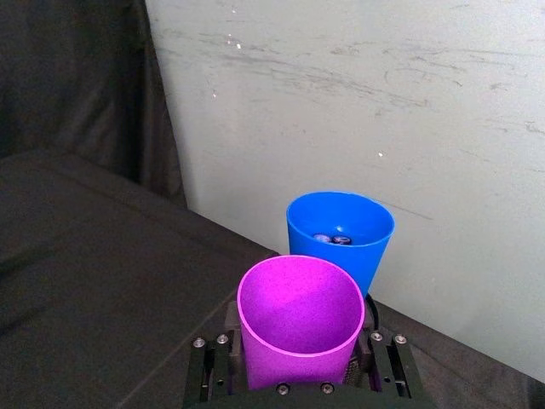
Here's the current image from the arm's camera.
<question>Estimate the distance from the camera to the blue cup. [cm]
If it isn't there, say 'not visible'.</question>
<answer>22.8</answer>
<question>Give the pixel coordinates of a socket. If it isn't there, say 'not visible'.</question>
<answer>not visible</answer>
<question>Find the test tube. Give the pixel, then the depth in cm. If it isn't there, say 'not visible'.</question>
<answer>not visible</answer>
